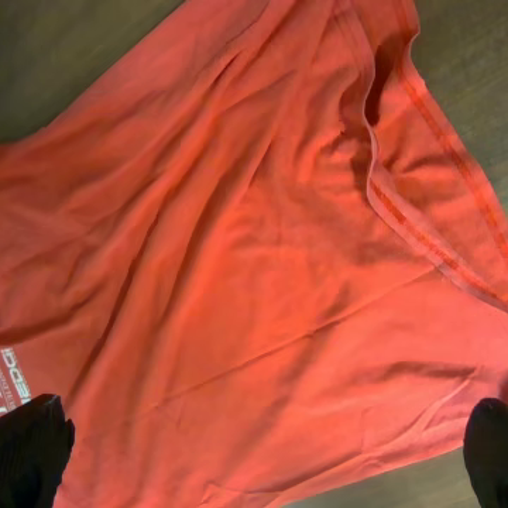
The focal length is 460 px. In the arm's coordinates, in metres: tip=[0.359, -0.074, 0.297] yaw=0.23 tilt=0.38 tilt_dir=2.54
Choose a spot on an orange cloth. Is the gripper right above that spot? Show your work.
Orange cloth: at (222, 263)
Spot straight below the gripper: (362, 241)
Gap right in the image: about -0.125 m
Gap up in the image: about -0.024 m
Image right, in the arm's axes = (cos(yaw), sin(yaw)) = (cos(0.23), sin(0.23)) = (0.974, 0.228)
Image up, in the arm's axes = (-sin(yaw), cos(yaw)) = (-0.228, 0.974)
Move = gap right * image right + gap up * image up = -0.125 * (0.974, 0.228) + (-0.024) * (-0.228, 0.974) = (-0.116, -0.052) m
Target = tip + move = (0.359, -0.074) + (-0.116, -0.052) = (0.243, -0.126) m
Distance to move = sqrt((-0.116)^2 + (-0.052)^2) = 0.127 m
Lined up (within 0.02 m)? 0.127 >= 0.02, so no
